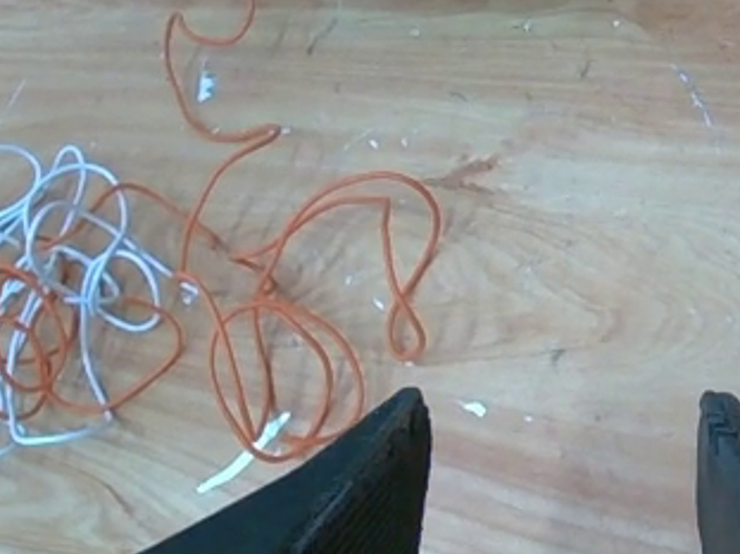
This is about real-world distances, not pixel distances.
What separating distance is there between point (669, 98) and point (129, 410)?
0.19 m

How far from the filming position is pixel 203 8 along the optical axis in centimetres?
39.1

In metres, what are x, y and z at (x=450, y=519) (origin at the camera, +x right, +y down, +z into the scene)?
(0.021, 0.061, 0.260)

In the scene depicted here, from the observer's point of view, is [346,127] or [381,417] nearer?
[381,417]

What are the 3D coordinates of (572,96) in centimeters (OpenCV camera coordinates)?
(5.8, -5.2, 29.1)

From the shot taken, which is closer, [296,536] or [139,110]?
[296,536]

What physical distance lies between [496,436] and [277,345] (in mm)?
79

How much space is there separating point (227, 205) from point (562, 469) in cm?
15.0

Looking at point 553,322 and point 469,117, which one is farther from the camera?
point 469,117

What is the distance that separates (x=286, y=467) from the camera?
0.963 ft

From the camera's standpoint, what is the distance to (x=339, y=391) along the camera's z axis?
29.4 cm

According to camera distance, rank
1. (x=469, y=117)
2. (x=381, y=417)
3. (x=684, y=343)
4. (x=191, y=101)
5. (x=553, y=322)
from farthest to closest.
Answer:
(x=191, y=101) > (x=469, y=117) > (x=553, y=322) > (x=684, y=343) > (x=381, y=417)

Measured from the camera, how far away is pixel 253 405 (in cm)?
30.8

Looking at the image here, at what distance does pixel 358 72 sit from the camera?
0.34 m

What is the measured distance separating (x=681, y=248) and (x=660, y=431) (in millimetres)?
49

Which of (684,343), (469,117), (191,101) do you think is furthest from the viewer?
(191,101)

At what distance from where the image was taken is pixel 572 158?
0.28 metres

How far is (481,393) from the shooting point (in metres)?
0.27

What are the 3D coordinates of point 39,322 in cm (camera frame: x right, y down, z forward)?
(-10.5, 1.5, 36.8)

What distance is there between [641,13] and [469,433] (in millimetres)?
131

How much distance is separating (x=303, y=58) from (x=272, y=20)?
0.02 m

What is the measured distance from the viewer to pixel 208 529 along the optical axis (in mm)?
97

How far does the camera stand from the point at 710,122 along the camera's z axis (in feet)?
0.87
